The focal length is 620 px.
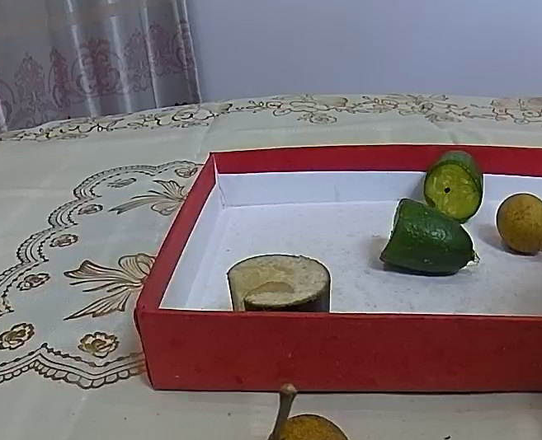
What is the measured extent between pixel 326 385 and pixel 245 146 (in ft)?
1.07

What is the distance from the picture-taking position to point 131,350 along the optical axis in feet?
0.79

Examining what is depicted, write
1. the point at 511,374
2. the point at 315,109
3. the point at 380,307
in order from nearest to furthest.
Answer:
the point at 511,374
the point at 380,307
the point at 315,109

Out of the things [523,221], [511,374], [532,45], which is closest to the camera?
[511,374]

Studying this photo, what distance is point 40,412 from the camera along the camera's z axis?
0.676ft

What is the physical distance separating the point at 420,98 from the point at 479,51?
2.053 ft

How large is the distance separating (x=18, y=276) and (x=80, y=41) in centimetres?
98.6

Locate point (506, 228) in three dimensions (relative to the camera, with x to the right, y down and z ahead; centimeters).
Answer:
(11.8, 0.0, 29.7)

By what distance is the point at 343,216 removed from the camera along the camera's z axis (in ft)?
1.15

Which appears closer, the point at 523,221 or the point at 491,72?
the point at 523,221

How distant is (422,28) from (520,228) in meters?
1.03

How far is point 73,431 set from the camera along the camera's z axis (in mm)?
195

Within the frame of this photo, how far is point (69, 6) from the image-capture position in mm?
1142

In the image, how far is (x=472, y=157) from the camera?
13.81 inches

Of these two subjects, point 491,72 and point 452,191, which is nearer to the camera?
point 452,191

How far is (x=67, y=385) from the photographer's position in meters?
0.22

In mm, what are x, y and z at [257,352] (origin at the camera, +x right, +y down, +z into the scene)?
(-4, 44, 202)

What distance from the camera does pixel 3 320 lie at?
0.27 metres

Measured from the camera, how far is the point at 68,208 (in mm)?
409

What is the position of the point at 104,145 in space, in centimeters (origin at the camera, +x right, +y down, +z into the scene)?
(-14.9, -7.2, 55.1)

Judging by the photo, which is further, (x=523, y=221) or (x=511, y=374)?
(x=523, y=221)

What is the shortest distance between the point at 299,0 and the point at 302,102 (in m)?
0.73

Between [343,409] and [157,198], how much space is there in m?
0.24
